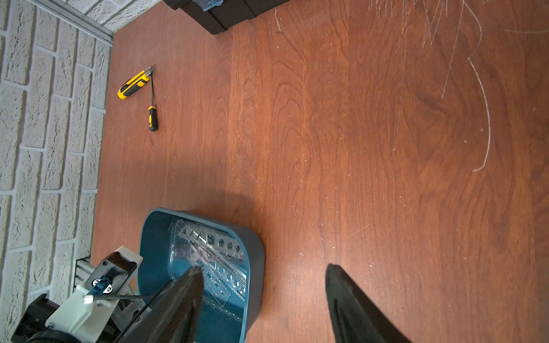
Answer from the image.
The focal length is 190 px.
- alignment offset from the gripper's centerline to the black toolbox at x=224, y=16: 8.1 centimeters to the left; 16.3 centimeters up
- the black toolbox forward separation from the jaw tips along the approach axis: 36.2 centimeters
